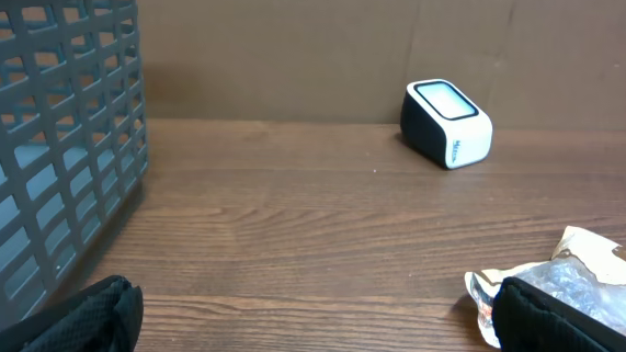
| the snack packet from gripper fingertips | 30.6cm |
